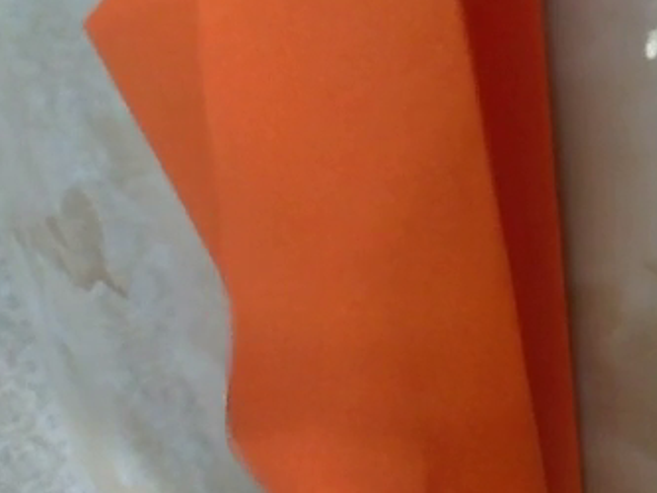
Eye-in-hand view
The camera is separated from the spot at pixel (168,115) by 5.2 inches.
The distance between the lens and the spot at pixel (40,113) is 7.7 inches.
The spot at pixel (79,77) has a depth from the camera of 6.7 inches.
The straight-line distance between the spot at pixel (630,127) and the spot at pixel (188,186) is 3.3 inches.
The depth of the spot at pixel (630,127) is 2.7 inches.
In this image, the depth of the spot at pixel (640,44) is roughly 2.6 inches.
